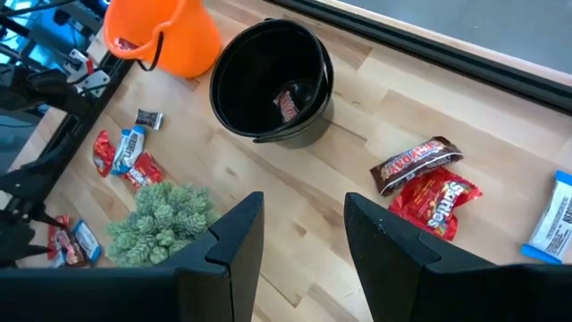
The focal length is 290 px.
1. Of the two upright gridlines in a rule-of-thirds overlay, which one, left or right, is closer to the dark brown candy at (435, 153)?
Right.
2. To push the dark brown candy at (435, 153) off the nearer of the photo's left and right edges, which side of it do I poke, left or right?
Left.
